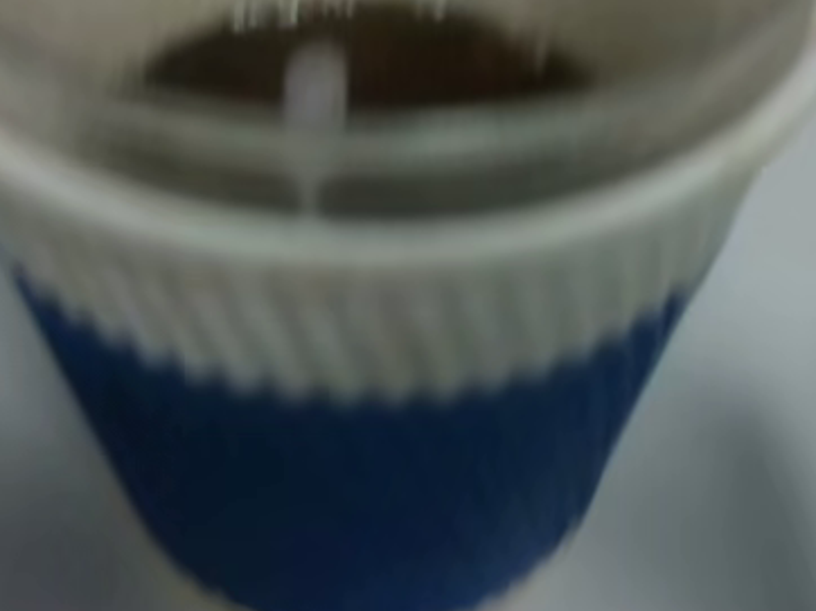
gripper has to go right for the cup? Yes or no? no
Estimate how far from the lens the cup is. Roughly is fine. 10 centimeters
